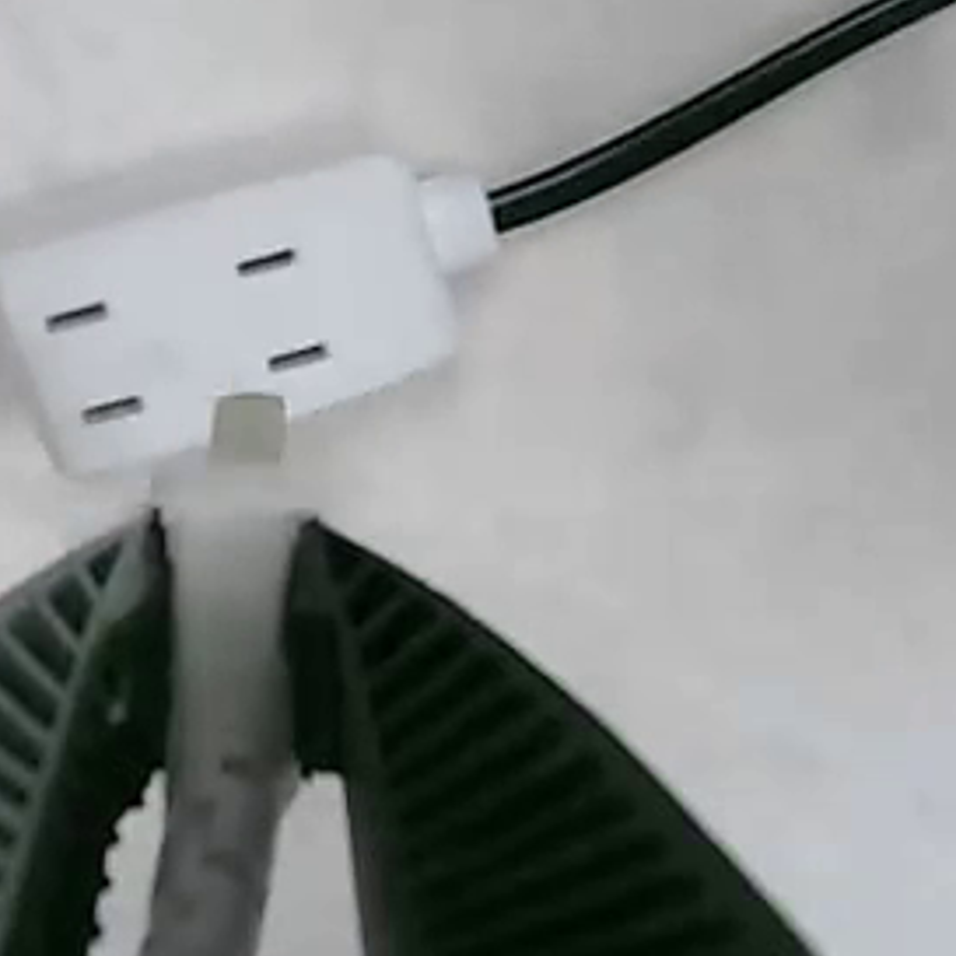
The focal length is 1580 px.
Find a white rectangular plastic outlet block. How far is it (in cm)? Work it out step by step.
Location: (295, 285)
Edge pixels: (29, 371), (491, 239)
Apparent span = √((491 - 29)² + (371 - 239)²) = 480 px
Actual span ≈ 5.7 cm
Depth = focal length × actual span / apparent span = 1580 × 5.7 / 480 = 18.8 cm
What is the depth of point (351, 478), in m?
0.200
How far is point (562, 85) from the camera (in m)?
0.174
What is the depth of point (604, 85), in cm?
17.5
